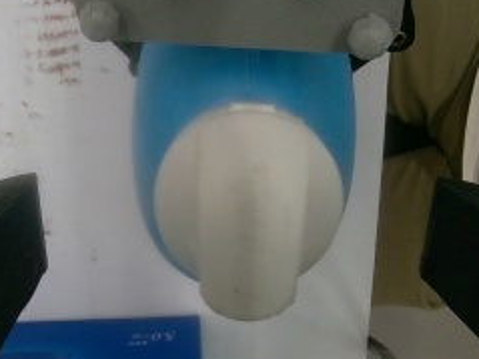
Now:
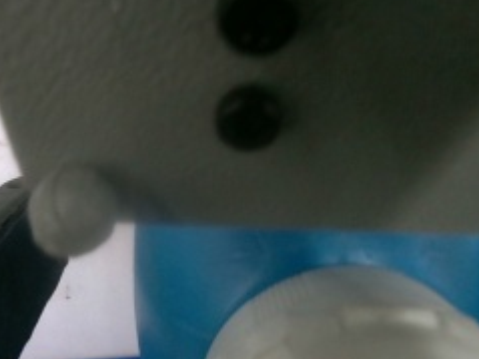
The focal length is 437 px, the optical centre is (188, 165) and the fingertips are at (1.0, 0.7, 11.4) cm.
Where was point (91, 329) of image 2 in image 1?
[111, 291]
